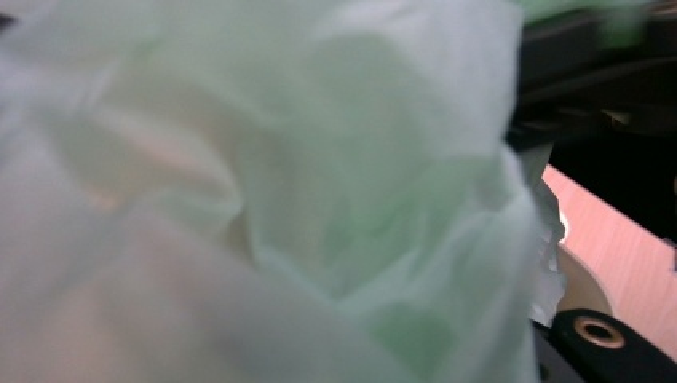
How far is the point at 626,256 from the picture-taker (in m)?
0.36

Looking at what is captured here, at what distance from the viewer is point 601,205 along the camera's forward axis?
412 mm

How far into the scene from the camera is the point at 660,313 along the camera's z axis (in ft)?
1.07

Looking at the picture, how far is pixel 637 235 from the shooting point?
39.0 cm

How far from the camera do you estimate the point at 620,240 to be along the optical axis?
1.241 feet

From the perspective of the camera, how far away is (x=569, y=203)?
1.309 ft
